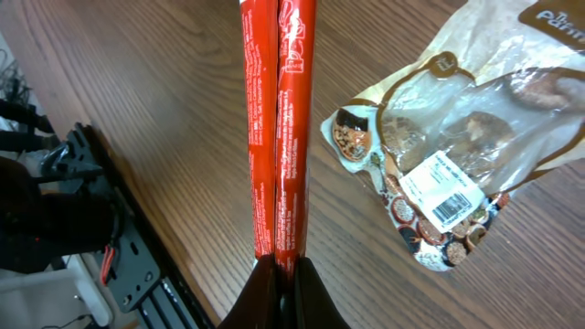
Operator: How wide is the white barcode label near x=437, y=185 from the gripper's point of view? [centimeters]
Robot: 4.7 centimeters
